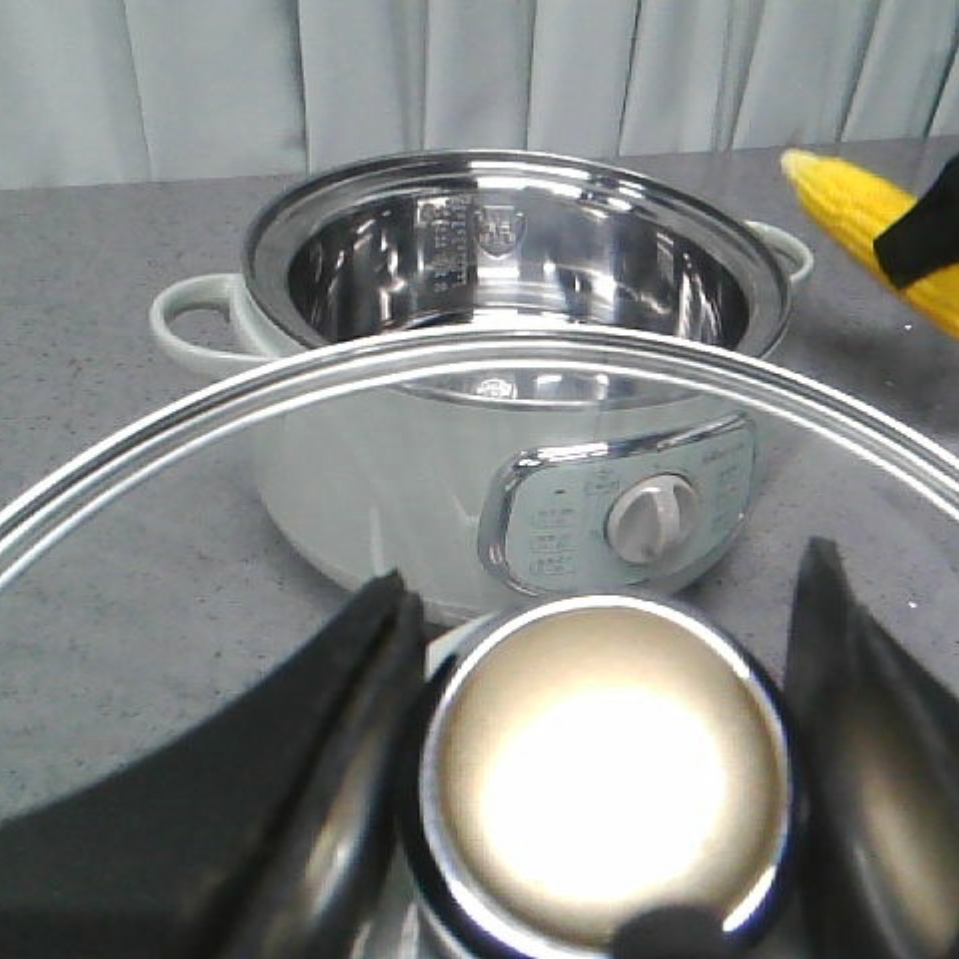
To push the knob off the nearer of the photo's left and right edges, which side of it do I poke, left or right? Left
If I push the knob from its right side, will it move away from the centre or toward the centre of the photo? Toward the centre
